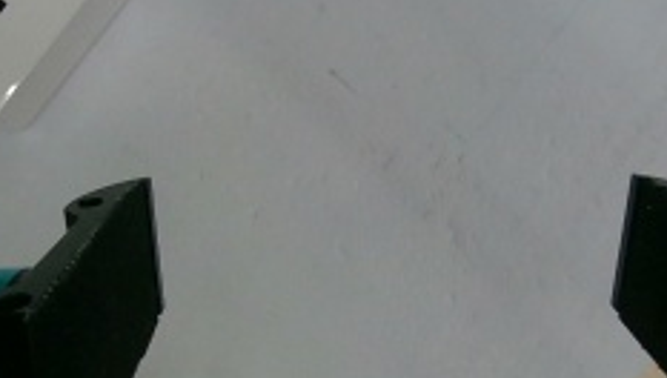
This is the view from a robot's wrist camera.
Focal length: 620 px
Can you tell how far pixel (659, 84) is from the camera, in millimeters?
263mm from the camera.
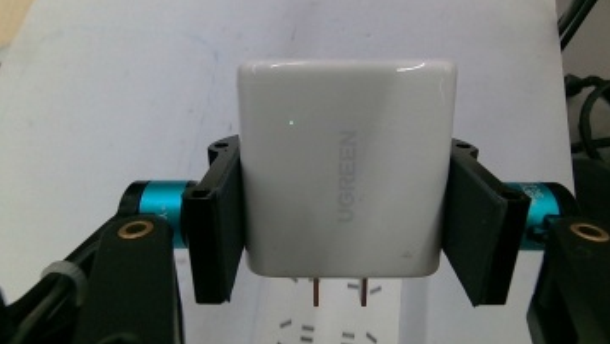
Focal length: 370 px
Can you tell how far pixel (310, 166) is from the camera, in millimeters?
73mm from the camera.
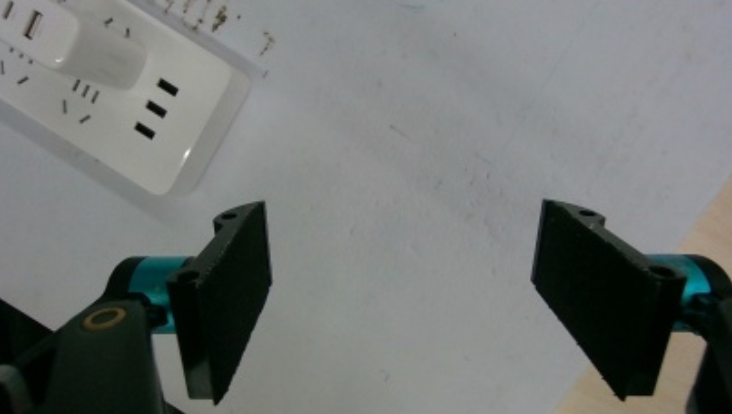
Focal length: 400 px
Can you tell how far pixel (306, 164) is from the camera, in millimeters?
245mm from the camera.
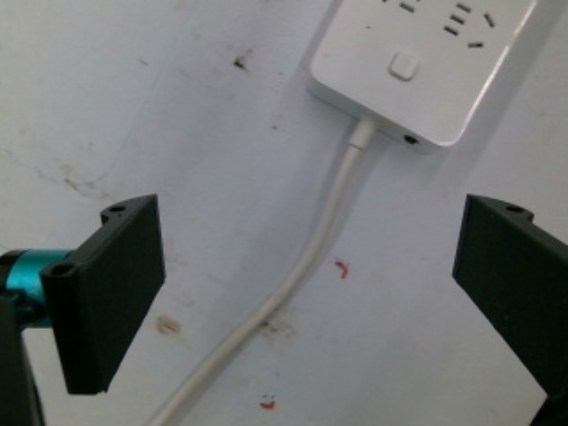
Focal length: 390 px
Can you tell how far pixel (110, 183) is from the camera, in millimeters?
233mm from the camera.
